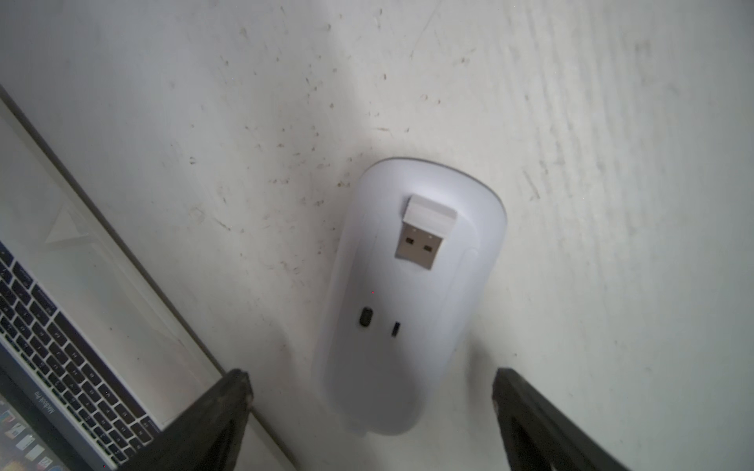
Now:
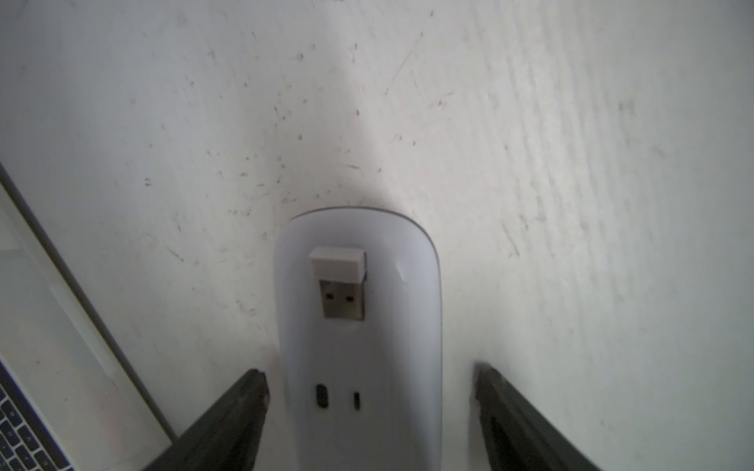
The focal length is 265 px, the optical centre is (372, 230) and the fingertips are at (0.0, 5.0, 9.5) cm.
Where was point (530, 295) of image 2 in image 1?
[550, 234]
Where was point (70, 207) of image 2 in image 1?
[125, 189]
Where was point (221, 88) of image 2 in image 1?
[255, 65]
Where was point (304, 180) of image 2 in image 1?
[338, 146]
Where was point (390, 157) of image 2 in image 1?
[417, 117]
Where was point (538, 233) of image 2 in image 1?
[557, 176]
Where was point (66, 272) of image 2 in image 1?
[127, 250]
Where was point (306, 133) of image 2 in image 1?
[337, 101]
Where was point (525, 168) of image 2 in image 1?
[544, 116]
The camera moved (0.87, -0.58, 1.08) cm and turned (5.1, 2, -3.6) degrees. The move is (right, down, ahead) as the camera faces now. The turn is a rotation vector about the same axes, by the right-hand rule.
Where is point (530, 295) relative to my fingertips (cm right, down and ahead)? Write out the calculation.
Same point in image 1: (550, 234)
Lens distortion: small, but non-square pixels can throw off triangulation
Estimated depth ≈ 8.5 cm
Right of the camera = (x - centre x) * depth / focal length = (530 - 372) * 8.5 / 265 = 5.1 cm
Down from the camera = (y - centre y) * depth / focal length = (295 - 230) * 8.5 / 265 = 2.1 cm
From the fingertips = (right, down, depth) - fingertips = (5.1, 2.1, 8.5) - (0.0, 5.0, 9.5) = (5.1, -2.9, -1.0) cm
Between the fingers? no
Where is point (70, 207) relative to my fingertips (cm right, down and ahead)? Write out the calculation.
Same point in image 1: (125, 189)
Lens distortion: small
Without the rotation = (125, 189) rotated by (-5.1, -2, 3.6) degrees = (113, 196)
Disparity in x = 113 - 70 = 43 px
Pixels from centre = 113 - 372 = -259 px
Depth = (focal length * move right - pixels from centre * move ahead) / disparity = (265 * 0.87 - (-259) * 1.08) / 43 = (230.55 - (-279.72)) / 43 = 510.27 / 43 = 11.9 cm
Right of the camera = (x - centre x) * depth / focal length = (70 - 372) * 11.9 / 265 = -13.6 cm
Down from the camera = (y - centre y) * depth / focal length = (207 - 230) * 11.9 / 265 = -1.0 cm
From the fingertips = (right, down, depth) - fingertips = (-13.6, -1.0, 11.9) - (0.0, 5.0, 9.5) = (-13.6, -6.0, 2.4) cm
Between the fingers? no
